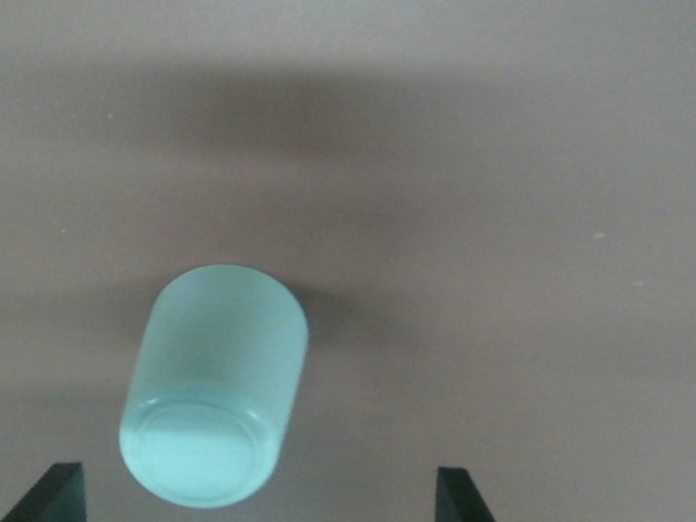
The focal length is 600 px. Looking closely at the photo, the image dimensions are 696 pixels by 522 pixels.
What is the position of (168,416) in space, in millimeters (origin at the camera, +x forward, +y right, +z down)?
(193, -59, 51)

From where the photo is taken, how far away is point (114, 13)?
22.4 centimetres

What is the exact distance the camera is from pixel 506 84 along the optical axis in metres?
0.245

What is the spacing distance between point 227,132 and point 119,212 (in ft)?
0.196

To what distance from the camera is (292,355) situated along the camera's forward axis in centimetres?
24.6

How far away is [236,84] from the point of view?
237 millimetres

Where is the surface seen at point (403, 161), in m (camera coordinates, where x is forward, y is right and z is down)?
(0.254, 0.023, -0.042)

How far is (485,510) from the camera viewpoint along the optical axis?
0.128m

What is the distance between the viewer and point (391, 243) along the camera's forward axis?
0.876 ft

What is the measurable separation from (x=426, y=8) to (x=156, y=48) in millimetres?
106

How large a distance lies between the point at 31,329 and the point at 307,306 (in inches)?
5.18

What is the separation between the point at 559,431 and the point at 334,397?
117 millimetres

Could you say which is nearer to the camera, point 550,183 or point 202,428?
point 202,428

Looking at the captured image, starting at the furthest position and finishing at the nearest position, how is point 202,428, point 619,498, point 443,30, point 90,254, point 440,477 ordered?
1. point 619,498
2. point 90,254
3. point 443,30
4. point 202,428
5. point 440,477

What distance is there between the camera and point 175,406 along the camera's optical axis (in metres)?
0.192

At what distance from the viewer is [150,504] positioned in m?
0.315

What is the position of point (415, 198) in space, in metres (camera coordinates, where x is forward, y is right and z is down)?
(0.260, 0.029, -0.027)

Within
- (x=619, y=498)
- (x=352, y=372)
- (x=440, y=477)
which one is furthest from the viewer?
(x=619, y=498)

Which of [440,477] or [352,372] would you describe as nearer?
[440,477]

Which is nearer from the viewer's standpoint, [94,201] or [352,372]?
[94,201]

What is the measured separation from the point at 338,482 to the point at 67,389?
0.147 metres

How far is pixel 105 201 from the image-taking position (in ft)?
0.825

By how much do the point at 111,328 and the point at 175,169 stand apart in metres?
0.084
